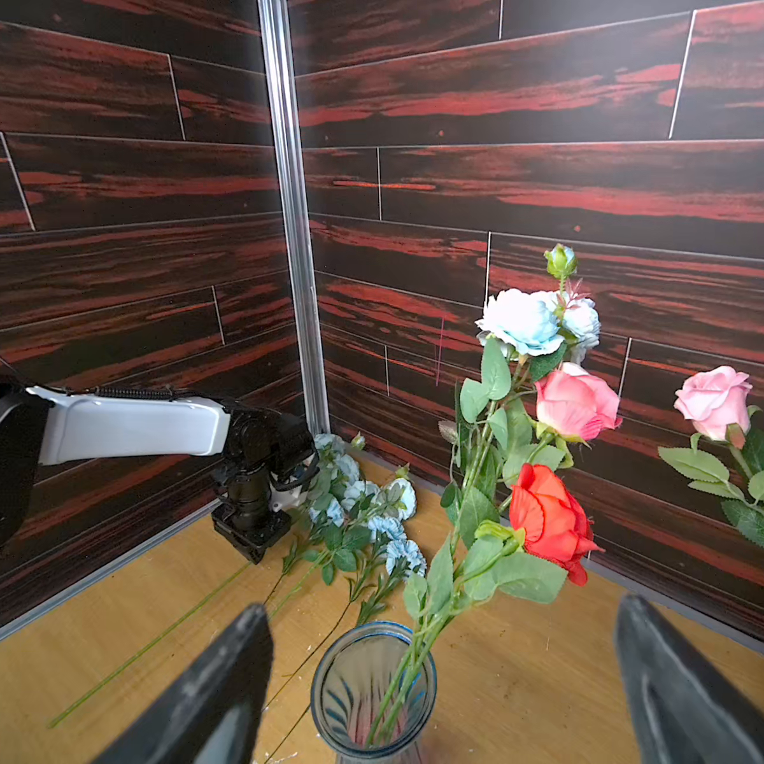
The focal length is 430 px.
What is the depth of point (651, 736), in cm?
8.8
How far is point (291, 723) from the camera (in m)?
0.518
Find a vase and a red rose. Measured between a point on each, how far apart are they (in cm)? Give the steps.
Vase: pixel (357, 666), depth ≈ 38.3 cm
Red rose: pixel (552, 518), depth ≈ 30.6 cm
Offset in the image plane ≈ 21.3 cm
Depth offset = 38.3 - 30.6 = 7.7 cm
Straight-line distance = sqrt(offset in the image plane^2 + depth offset^2) = sqrt(21.3^2 + 7.7^2) = 22.6 cm
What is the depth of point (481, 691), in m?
0.551
